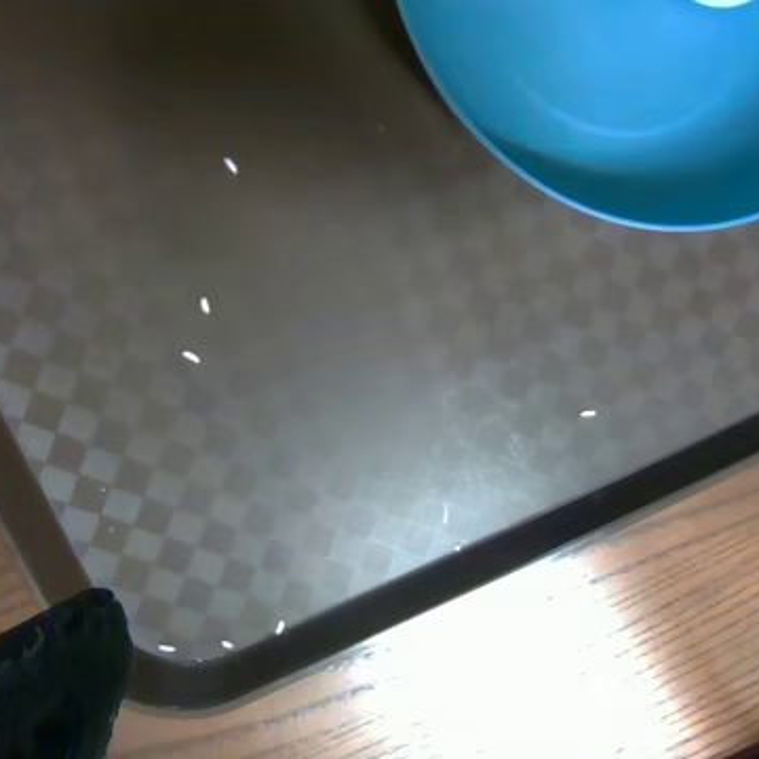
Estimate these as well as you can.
Operator: Where does the blue plate at (679, 112) sit, left or right, with respect to the gripper?
(1) left
(2) right
Robot: 2
Operator: The blue plate at (679, 112) - up or down from the tool axis in the wrist image?
(1) down
(2) up
Robot: 2
Operator: how far ahead of the gripper tips is the brown tray at (319, 376) along its axis
(1) 72.0cm
(2) 148.4cm
(3) 17.0cm
(4) 35.0cm
Robot: 3
Operator: do i go right to grab the brown tray at (319, 376)?
(1) No
(2) Yes
Robot: 1
